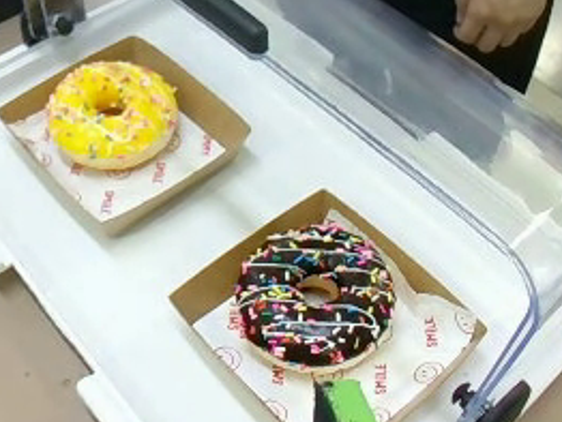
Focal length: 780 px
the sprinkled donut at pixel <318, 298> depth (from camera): 46.6 cm.
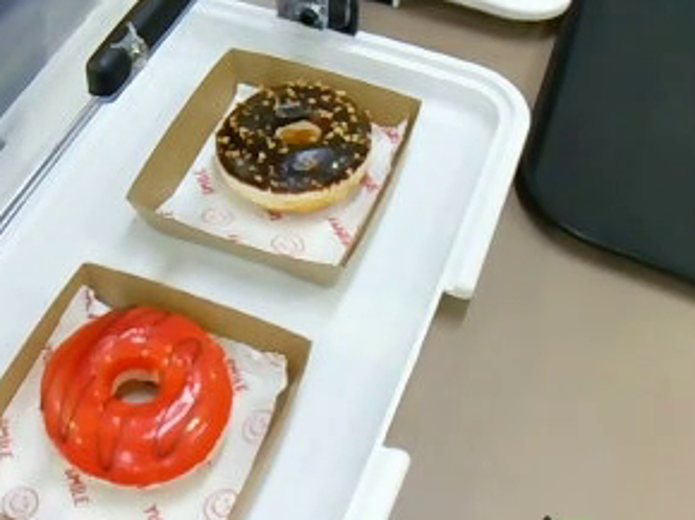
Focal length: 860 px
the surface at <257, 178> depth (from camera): 49.3 cm.
